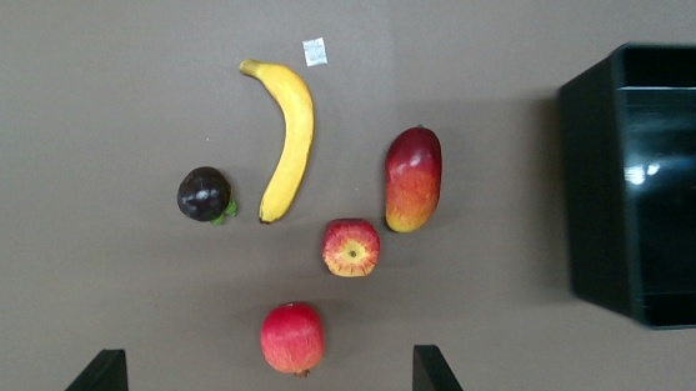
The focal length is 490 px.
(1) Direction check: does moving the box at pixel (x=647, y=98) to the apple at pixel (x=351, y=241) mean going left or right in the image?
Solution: Left
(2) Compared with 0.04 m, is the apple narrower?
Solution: No
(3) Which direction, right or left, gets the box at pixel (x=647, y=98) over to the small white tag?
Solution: Left
